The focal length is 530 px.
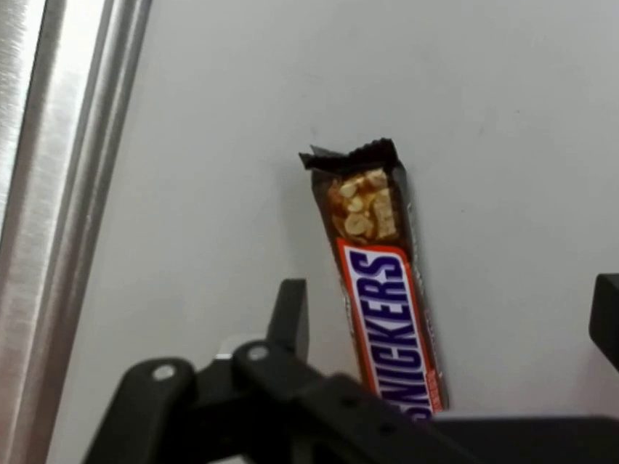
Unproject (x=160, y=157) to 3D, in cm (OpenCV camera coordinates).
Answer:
(-5.6, -2.8, 20.7)

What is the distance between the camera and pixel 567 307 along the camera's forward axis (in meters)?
0.209

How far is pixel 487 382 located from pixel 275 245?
10.7cm

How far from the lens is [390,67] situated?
192 millimetres

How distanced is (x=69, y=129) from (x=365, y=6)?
0.380 ft

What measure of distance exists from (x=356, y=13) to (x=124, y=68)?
0.086m

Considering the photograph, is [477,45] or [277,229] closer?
[477,45]

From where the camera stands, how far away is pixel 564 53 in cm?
18.7

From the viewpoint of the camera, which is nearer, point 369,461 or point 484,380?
point 369,461

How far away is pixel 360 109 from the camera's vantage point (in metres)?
0.197

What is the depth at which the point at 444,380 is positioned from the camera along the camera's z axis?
216 mm

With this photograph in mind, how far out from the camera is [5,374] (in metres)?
0.225

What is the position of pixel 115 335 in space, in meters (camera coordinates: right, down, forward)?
(-0.080, 0.043, 0.226)

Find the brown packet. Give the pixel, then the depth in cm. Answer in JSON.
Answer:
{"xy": [385, 308], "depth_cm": 19.1}

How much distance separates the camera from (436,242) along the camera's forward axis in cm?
20.7

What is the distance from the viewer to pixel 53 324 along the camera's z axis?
221mm

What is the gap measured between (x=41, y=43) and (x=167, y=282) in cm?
9.8

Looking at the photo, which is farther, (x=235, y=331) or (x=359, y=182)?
(x=235, y=331)
